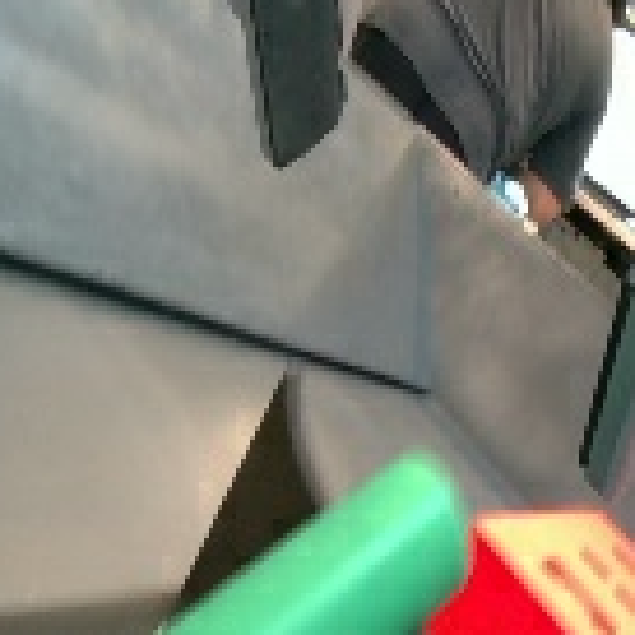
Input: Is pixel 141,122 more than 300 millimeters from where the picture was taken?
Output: Yes.
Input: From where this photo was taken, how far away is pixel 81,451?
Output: Maybe 280 millimeters.
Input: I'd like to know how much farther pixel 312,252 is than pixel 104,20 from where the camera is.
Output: Pixel 312,252 is 124 millimeters farther back.
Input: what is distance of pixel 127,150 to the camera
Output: 415 millimeters from the camera.
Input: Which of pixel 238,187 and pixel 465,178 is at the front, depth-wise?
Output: Pixel 238,187 sits closer.
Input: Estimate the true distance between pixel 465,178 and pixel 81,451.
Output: Close to 505 millimeters.
